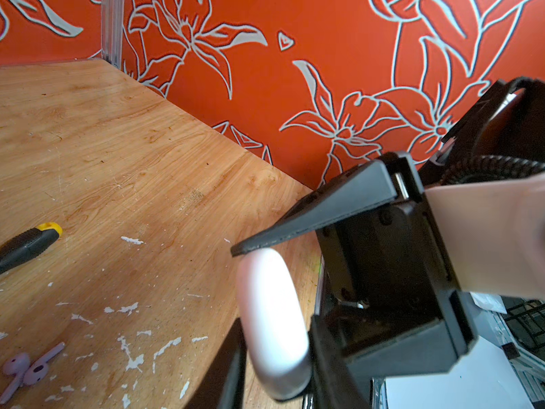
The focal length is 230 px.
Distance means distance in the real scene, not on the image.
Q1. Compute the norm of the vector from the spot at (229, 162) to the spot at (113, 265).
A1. 32.3cm

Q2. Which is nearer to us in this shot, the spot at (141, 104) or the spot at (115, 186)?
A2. The spot at (115, 186)

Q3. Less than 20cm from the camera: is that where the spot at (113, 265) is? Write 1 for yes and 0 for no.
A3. 0

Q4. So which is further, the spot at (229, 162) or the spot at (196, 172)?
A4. The spot at (229, 162)

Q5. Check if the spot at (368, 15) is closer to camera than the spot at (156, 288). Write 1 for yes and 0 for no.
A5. 0

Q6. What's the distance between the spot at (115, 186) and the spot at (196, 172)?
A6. 14.6cm

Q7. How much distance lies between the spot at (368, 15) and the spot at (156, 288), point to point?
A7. 62.5cm

